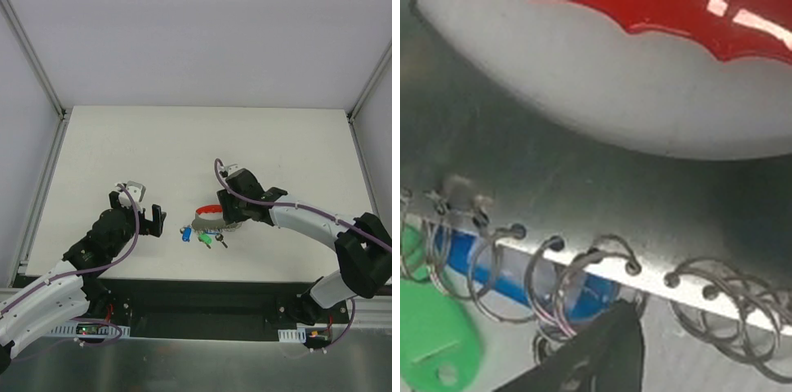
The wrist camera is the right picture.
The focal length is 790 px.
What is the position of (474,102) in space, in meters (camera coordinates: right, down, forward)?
(-0.028, -0.022, 0.202)

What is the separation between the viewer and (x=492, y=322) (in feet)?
0.711

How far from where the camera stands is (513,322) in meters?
0.214

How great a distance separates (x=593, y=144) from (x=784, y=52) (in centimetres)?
5.1

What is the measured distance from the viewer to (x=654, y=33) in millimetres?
186

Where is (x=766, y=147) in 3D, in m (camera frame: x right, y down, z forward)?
(0.041, -0.012, 0.185)

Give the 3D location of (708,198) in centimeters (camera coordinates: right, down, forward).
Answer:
(2.7, 0.0, 19.2)

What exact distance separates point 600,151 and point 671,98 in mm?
22

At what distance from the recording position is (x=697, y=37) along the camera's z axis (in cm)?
18.2

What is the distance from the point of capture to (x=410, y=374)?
22.1 cm

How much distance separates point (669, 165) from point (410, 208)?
0.221ft

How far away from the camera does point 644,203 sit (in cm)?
19.7

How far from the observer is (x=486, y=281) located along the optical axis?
0.212 meters

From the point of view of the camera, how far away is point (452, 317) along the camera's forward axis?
0.216 meters

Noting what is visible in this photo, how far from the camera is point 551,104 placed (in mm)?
198
